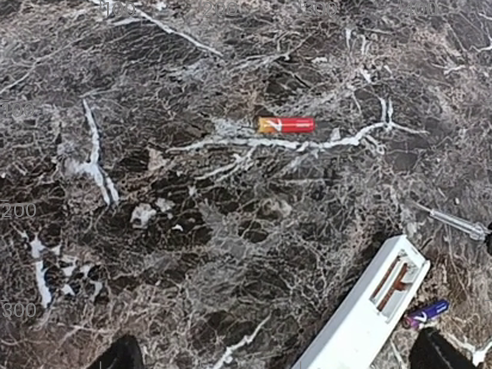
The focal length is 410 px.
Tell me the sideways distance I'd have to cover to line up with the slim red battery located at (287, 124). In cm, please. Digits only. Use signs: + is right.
+0.9

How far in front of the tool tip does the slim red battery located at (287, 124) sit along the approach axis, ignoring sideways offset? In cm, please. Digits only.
20.4

